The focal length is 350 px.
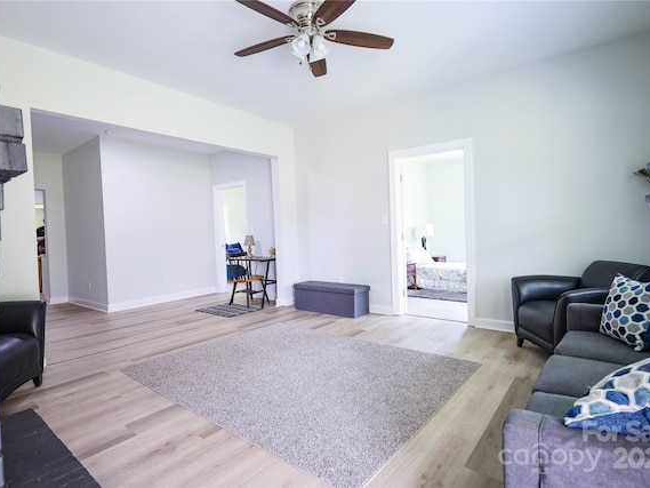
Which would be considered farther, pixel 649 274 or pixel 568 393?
pixel 649 274

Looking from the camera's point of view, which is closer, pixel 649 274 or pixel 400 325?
pixel 649 274

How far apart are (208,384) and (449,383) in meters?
1.85

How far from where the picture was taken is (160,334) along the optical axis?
13.9ft

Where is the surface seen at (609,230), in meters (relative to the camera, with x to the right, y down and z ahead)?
(2.69, -0.13, 3.20)

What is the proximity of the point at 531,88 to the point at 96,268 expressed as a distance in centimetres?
668

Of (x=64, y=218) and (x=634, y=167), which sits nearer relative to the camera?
(x=634, y=167)

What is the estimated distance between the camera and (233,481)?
1.65m

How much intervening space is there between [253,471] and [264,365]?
4.52 ft

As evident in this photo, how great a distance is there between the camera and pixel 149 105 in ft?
12.6

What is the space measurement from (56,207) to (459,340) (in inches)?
284

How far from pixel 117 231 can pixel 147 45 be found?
359 cm

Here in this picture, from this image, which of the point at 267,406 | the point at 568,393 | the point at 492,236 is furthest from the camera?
the point at 492,236

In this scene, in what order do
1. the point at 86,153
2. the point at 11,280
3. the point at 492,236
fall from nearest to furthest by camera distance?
the point at 11,280 < the point at 492,236 < the point at 86,153

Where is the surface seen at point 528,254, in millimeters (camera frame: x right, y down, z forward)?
(2168, 110, 3638)

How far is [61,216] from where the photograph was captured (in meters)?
6.60

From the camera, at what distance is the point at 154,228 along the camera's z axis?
6266 millimetres

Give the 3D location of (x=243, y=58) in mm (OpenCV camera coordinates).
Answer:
(-765, -1754, 3319)

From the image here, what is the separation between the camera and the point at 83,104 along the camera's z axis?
3.35m

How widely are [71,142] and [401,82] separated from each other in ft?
17.4

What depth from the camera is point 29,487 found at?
4.49 feet

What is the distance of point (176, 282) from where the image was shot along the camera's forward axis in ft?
21.6

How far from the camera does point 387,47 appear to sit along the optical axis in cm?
273
